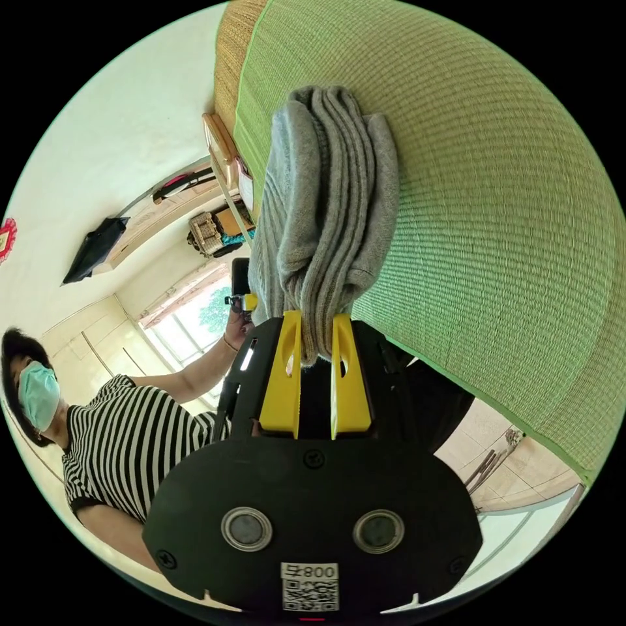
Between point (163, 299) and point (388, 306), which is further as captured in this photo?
point (163, 299)

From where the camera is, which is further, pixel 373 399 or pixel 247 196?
pixel 247 196

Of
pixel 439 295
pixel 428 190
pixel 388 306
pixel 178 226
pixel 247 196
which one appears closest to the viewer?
pixel 428 190

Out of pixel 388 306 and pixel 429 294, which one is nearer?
pixel 429 294

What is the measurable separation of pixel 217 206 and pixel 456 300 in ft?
9.343

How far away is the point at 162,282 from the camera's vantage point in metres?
2.571

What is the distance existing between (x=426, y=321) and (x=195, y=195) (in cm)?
244.8

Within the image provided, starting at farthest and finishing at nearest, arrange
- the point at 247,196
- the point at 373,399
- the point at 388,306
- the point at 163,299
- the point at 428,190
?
the point at 163,299
the point at 247,196
the point at 388,306
the point at 428,190
the point at 373,399

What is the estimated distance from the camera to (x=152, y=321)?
9.066 feet

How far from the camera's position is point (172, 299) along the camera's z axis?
9.150ft

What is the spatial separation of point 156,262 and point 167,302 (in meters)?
0.778

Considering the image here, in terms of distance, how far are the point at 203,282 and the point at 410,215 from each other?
356.1cm

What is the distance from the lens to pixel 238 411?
0.062 m

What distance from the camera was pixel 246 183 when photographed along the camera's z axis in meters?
0.683

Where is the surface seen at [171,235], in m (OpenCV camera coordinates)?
(-2.152, -1.220, 2.071)

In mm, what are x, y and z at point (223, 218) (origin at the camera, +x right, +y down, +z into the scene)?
(-1298, -1387, 2173)

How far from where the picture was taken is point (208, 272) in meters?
2.888

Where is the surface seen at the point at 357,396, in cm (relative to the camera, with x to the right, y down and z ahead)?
(1.6, 3.2, 7.0)

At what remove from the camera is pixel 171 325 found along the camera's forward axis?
3.071 meters

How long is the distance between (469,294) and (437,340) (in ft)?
0.321

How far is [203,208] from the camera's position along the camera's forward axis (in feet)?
6.091

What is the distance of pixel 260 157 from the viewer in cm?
44.1

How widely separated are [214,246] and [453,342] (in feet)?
9.026
